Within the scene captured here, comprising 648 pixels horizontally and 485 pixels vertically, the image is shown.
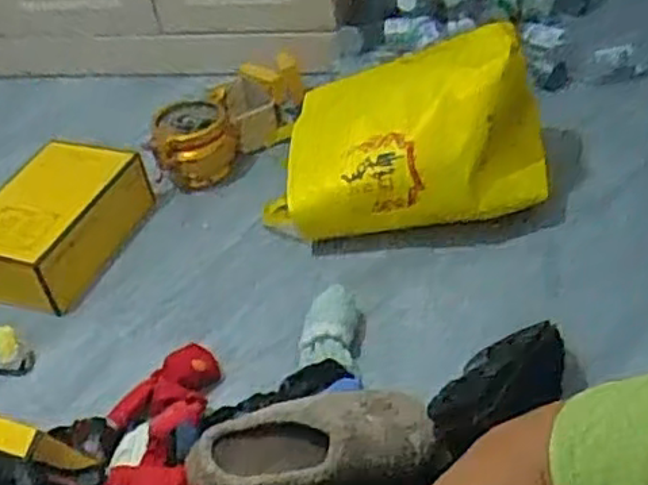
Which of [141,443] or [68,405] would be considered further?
[68,405]

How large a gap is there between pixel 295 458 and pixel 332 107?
52.7cm

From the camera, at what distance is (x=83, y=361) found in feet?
3.827

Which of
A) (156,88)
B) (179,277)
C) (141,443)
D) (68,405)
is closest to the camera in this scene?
(141,443)

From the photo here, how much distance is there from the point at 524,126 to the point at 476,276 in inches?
8.91

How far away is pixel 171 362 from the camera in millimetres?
1085

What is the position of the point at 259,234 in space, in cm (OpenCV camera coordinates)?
(-10.0, -1.2, 128.3)

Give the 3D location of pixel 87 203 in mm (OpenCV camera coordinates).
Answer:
(-374, -62, 1329)

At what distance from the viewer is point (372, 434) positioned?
87.3cm

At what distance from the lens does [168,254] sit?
131.4 centimetres

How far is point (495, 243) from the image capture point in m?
1.245

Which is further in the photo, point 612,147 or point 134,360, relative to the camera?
point 612,147

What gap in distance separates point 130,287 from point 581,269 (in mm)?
671

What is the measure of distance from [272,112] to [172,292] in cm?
36.3

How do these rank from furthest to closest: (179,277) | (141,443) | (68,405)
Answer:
1. (179,277)
2. (68,405)
3. (141,443)

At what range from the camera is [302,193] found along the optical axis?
1.228 m

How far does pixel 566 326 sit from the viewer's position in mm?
1146

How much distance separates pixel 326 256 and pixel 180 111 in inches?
14.79

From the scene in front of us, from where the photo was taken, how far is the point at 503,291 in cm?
118.7

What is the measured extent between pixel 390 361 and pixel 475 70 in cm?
41.6

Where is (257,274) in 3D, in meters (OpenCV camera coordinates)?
(-0.097, 0.047, 1.219)

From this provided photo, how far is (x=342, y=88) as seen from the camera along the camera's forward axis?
1.238 m

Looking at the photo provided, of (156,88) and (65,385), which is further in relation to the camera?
(156,88)
